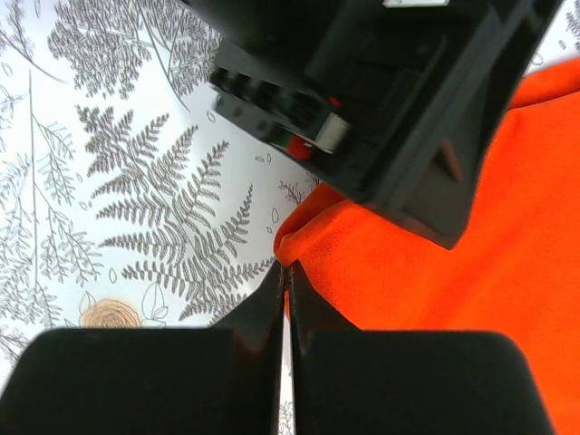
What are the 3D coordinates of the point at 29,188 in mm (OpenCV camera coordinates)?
(-158, -20, 213)

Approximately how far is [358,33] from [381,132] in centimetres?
2.6

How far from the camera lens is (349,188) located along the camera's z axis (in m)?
0.088

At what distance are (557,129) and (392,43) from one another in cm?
14.2

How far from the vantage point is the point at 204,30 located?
195 mm

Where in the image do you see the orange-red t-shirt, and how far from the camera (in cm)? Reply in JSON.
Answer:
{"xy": [435, 273], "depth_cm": 18.7}

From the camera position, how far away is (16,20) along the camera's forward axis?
19.7cm

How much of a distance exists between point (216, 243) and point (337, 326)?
0.480 feet

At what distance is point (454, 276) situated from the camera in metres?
0.190

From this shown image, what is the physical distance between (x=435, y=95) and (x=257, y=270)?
0.159m

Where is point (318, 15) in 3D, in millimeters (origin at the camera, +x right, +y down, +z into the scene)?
(7, -51, 87)

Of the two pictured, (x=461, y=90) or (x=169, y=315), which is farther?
(x=169, y=315)

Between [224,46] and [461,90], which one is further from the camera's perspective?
[224,46]

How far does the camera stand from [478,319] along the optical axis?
19.4 centimetres

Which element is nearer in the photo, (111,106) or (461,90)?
(461,90)

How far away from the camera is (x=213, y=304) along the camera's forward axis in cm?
22.3

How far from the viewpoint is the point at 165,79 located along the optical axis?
0.200m

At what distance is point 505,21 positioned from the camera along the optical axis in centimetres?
7.9
